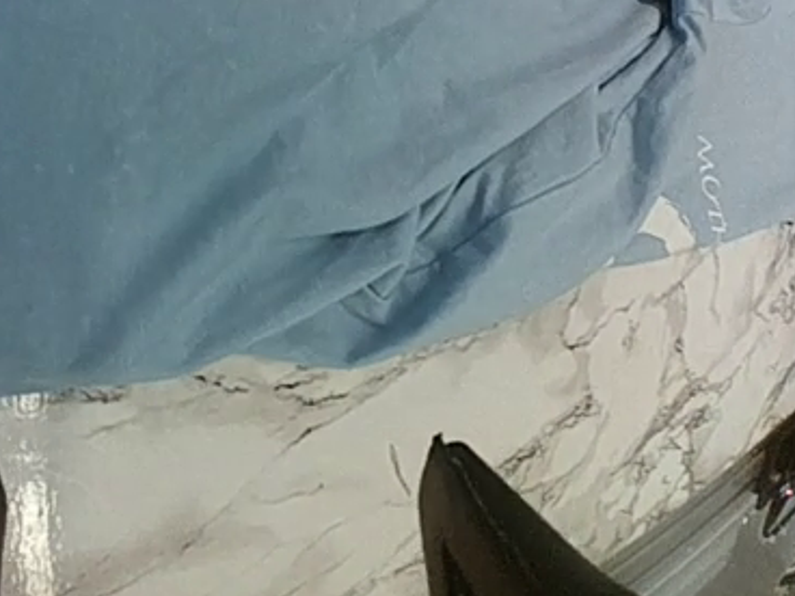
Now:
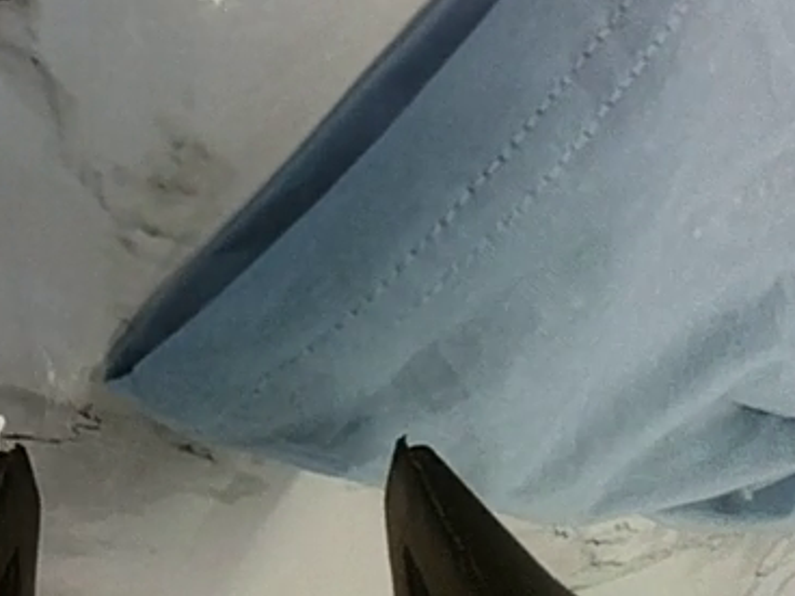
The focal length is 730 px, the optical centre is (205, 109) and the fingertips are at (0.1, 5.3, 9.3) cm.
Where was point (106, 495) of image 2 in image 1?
out of view
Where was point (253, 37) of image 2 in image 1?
out of view
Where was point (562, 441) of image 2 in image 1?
[94, 325]
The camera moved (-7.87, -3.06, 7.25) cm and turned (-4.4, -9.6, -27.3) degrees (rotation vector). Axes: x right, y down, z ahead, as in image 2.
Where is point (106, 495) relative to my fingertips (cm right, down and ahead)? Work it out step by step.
Same point in image 1: out of view, so can't triangulate
Depth by eye ≈ 11.0 cm
Right of the camera ≈ -1.7 cm
Down from the camera ≈ 6.5 cm
Offset = (right, down, depth) - fingertips = (-1.7, 6.5, 11.0) - (0.1, 5.3, 9.3) = (-1.8, 1.2, 1.7) cm
Between the fingers? maybe
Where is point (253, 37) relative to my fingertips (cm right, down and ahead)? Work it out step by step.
Same point in image 1: out of view, so can't triangulate
Depth by eye ≈ 9.4 cm
Right of the camera = (x - centre x) · depth / focal length = (253 - 205) · 9.4 / 730 = 0.6 cm
Down from the camera = (y - centre y) · depth / focal length = (37 - 109) · 9.4 / 730 = -0.9 cm
Offset = (right, down, depth) - fingertips = (0.6, -0.9, 9.4) - (0.1, 5.3, 9.3) = (0.5, -6.2, 0.1) cm
Between the fingers? no
